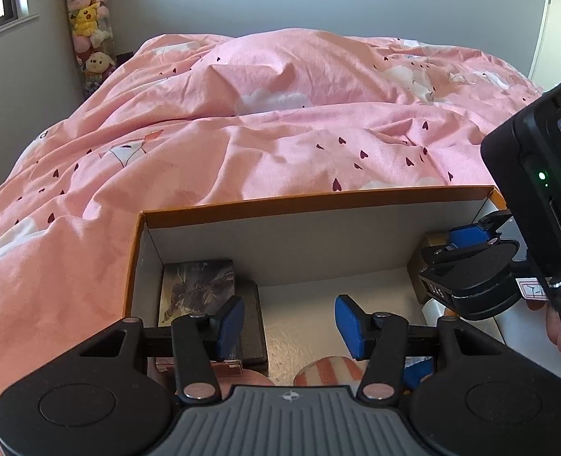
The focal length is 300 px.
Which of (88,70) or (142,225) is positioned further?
(88,70)

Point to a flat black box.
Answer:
(254, 324)

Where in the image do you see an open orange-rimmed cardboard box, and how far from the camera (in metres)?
(273, 202), 0.201 metres

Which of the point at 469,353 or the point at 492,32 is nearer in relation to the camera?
the point at 469,353

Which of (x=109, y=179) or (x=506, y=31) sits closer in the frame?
(x=109, y=179)

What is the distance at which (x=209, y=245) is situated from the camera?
22.3 centimetres

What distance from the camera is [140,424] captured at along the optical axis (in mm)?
47

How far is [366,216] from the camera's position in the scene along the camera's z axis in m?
0.226

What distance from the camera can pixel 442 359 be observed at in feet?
0.230

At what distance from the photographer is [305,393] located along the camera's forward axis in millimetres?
61

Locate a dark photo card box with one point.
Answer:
(197,283)

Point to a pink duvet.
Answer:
(248, 120)

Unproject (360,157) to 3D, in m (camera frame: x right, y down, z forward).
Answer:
(0.104, -0.093, 0.383)

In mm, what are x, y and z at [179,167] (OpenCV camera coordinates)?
(-117, -70, 335)

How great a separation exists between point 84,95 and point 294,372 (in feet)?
6.883

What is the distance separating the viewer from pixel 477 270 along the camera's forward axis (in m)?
0.135

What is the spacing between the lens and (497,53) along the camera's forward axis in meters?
1.543

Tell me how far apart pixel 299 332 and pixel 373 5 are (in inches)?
77.04

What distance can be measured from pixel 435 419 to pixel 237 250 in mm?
199

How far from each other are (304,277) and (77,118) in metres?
0.534

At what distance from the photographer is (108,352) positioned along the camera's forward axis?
8.0cm
